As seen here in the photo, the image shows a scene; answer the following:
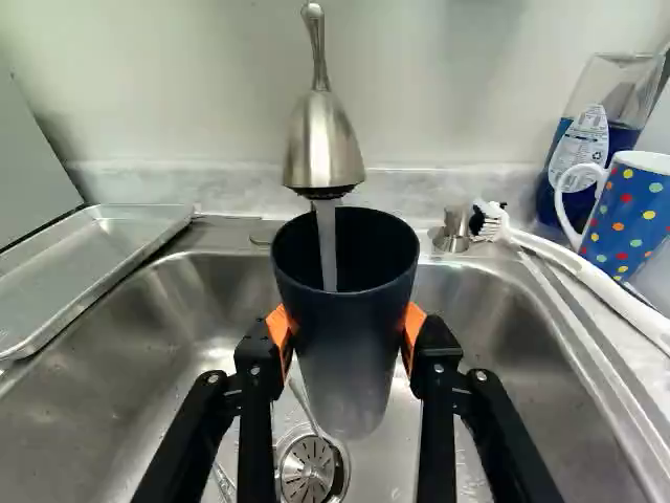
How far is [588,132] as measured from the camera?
0.982 ft

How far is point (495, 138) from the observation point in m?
0.39

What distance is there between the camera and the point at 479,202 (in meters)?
0.39

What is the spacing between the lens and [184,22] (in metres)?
0.34

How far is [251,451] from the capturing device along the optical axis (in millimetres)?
88

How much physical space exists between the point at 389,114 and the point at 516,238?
26.8 centimetres

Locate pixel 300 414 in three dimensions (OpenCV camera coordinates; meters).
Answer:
(-0.070, 0.242, 0.397)

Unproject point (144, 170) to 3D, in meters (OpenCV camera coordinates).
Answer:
(-0.375, -0.175, 0.459)

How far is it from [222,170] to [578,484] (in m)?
0.60

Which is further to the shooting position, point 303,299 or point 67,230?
point 67,230

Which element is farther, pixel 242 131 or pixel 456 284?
pixel 242 131

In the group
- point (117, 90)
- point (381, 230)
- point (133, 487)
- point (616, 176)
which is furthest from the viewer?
point (117, 90)

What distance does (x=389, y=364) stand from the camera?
14.7 cm

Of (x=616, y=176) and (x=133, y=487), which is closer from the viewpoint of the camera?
(x=616, y=176)

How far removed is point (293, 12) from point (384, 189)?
0.896 feet

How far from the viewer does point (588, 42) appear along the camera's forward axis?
0.31 metres

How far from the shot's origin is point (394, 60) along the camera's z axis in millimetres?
348

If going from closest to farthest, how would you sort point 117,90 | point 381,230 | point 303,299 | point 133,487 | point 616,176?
point 303,299 < point 381,230 < point 616,176 < point 133,487 < point 117,90

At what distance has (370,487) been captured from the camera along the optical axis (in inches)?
12.73

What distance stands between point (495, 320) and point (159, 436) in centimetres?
51.0

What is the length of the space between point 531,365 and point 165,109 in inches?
25.49

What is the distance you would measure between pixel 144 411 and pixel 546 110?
74.7cm

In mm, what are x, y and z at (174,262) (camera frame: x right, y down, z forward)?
(-265, -1, 384)
